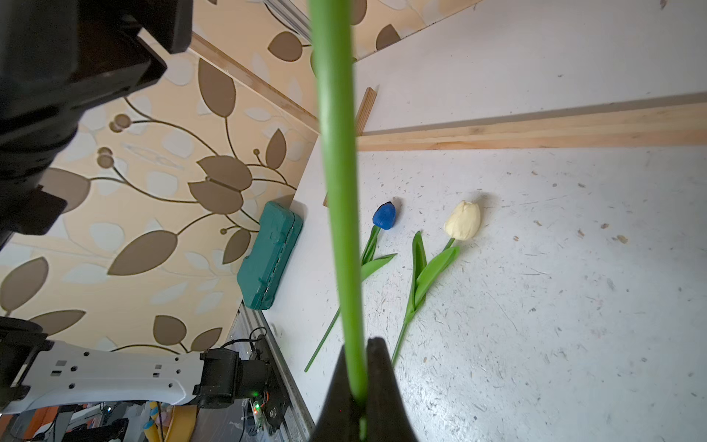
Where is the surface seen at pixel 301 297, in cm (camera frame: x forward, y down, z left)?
(53.7, 16.4, 12.6)

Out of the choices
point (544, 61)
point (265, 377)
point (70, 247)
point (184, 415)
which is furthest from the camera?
point (184, 415)

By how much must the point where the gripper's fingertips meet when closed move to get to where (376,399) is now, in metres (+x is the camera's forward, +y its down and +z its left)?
(-0.025, -0.002, -0.004)

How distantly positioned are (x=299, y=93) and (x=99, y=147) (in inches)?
19.20

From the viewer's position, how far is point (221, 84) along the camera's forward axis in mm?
635

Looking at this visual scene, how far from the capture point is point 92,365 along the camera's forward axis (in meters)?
0.353

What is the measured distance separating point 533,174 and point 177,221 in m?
0.770

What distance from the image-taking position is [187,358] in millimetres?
440

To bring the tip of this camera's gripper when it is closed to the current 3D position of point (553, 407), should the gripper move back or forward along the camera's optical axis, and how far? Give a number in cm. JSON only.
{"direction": "forward", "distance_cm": 10.6}

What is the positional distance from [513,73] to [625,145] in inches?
6.23

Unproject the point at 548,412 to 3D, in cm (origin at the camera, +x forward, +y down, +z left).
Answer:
(20.2, 15.0, -15.5)

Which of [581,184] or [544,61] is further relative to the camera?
[544,61]

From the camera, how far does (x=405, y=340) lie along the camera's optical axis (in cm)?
31.8

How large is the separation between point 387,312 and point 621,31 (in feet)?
1.266

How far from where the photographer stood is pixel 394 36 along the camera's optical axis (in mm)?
588

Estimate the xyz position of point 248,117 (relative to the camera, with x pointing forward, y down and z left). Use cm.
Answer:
(68.4, -25.5, 30.6)

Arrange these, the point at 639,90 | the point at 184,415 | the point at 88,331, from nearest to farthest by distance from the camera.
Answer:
the point at 639,90 < the point at 88,331 < the point at 184,415

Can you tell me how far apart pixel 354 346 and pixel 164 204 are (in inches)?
29.56

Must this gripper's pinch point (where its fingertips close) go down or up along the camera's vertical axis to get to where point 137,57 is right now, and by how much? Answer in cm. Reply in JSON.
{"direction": "up", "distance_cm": 12.3}

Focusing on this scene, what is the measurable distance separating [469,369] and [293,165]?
68.1cm

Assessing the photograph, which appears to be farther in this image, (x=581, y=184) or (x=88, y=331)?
(x=88, y=331)

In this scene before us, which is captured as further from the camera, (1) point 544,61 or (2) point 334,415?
(1) point 544,61

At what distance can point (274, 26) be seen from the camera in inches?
26.47

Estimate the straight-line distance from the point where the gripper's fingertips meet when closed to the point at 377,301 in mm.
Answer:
287

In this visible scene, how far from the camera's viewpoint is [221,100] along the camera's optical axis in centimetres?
64.4

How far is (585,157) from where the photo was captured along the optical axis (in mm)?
235

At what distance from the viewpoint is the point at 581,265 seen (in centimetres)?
21.4
